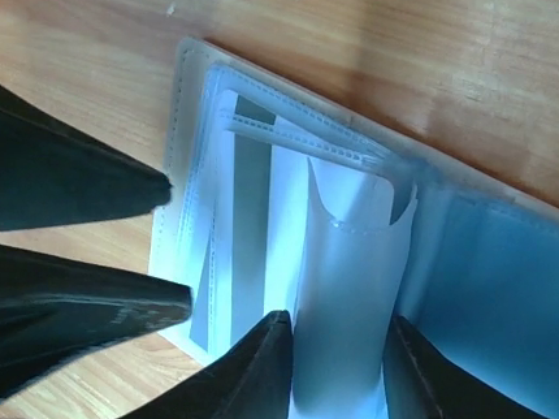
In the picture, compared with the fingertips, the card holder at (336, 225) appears higher.
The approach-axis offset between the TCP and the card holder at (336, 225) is 7 millimetres.
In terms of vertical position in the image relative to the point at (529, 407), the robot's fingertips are further up.
